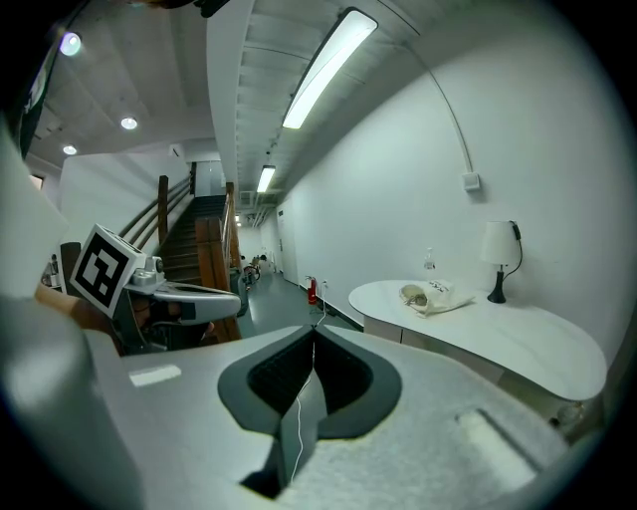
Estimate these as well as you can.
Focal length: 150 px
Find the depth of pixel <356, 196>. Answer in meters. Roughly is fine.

1.4

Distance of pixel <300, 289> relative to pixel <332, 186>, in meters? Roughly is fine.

2.3

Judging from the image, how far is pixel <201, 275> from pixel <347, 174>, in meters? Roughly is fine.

1.6

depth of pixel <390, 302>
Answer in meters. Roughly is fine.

0.7

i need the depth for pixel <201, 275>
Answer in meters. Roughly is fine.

0.8

